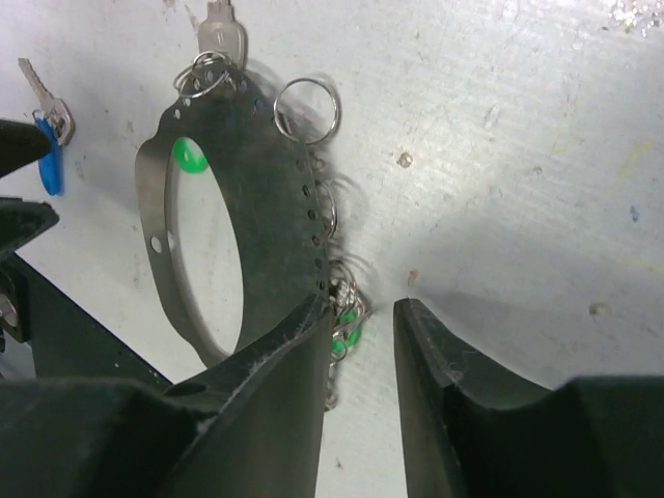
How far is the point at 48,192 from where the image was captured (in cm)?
29.9

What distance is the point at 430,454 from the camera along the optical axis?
0.07 m

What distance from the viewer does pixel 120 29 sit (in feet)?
0.71

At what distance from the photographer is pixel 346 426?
0.21 m

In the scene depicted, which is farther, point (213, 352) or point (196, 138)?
point (213, 352)

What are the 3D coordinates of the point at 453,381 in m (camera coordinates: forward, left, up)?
(0.074, -0.021, -0.022)

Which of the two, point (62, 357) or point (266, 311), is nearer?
point (266, 311)

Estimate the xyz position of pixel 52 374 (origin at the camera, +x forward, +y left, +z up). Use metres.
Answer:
(0.398, 0.235, -0.106)

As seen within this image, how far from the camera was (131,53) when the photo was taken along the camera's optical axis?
0.710ft

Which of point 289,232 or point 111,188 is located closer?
point 289,232

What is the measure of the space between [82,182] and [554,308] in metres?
0.27

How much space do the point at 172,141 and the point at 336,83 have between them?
3.59 inches

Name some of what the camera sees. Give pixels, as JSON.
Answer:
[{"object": "blue key", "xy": [48, 161]}]

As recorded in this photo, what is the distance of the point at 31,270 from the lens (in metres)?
0.36

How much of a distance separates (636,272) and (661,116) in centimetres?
4.3

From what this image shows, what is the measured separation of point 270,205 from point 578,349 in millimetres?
125

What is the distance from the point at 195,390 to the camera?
0.234 feet

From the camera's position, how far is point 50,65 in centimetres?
25.8
